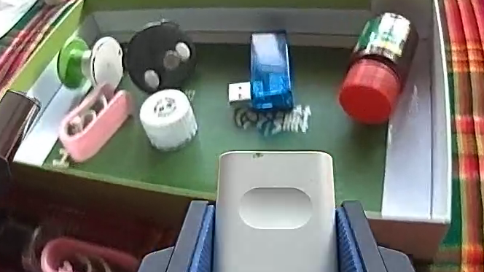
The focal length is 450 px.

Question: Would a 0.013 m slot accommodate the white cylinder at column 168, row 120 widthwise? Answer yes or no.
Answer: No

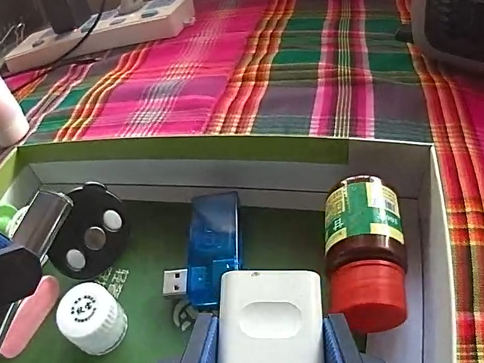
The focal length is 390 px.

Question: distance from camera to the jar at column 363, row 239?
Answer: About 0.135 m

